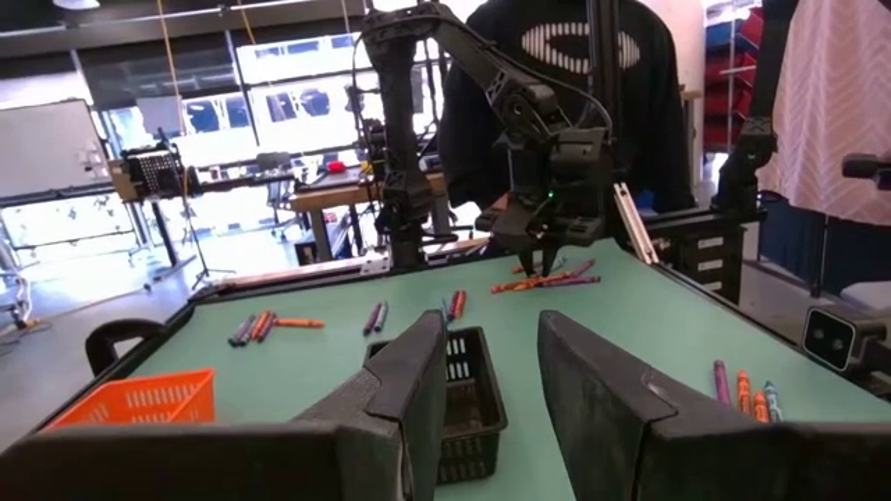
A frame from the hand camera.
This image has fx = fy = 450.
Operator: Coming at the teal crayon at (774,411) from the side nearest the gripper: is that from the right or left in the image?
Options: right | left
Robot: left
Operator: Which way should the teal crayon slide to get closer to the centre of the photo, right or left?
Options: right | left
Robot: left
